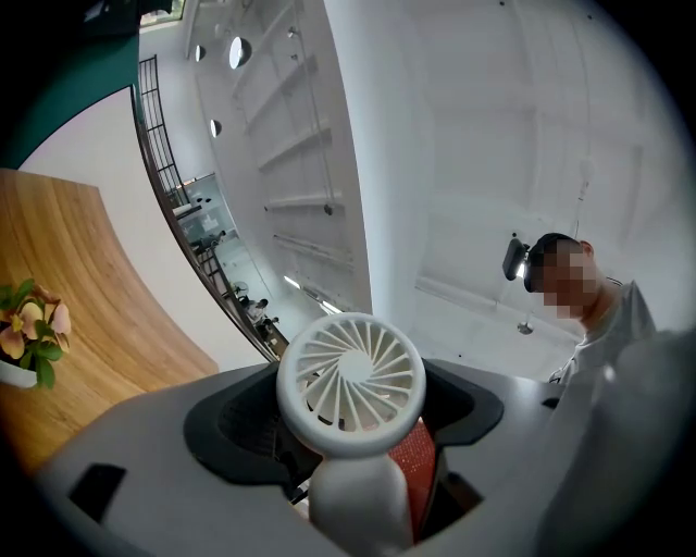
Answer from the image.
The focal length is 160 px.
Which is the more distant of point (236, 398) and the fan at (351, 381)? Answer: The fan at (351, 381)
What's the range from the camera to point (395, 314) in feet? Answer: Approximately 8.7 ft
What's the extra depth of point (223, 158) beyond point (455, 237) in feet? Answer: Approximately 4.5 ft
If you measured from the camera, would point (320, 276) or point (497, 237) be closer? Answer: Point (497, 237)
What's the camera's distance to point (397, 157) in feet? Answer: Approximately 4.6 ft
